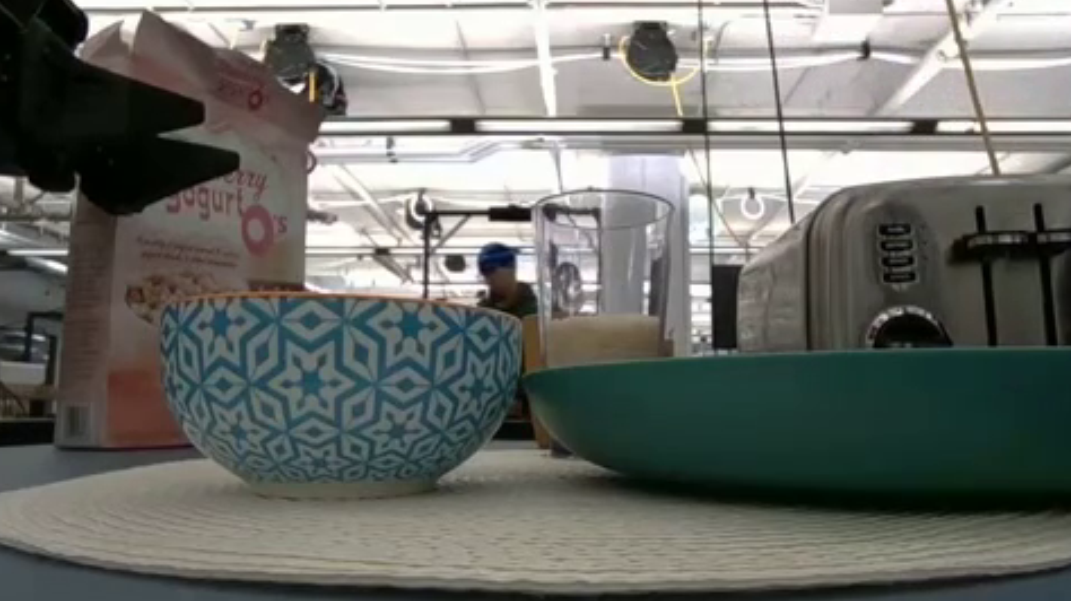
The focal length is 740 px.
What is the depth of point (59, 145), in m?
0.365
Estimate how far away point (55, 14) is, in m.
0.413
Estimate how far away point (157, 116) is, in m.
0.379
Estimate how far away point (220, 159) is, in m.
0.467
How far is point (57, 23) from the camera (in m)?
0.418
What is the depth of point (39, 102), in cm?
35.3
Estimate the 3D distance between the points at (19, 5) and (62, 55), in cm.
6.9
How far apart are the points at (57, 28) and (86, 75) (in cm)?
8.7
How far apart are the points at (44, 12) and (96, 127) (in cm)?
9.9
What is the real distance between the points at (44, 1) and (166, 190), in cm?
11.6
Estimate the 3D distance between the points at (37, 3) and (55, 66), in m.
0.068
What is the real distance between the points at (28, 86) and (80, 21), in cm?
12.0
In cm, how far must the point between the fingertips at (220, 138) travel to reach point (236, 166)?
3.9
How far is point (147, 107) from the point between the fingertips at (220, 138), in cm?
5.4
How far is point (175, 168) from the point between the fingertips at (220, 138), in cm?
5.8
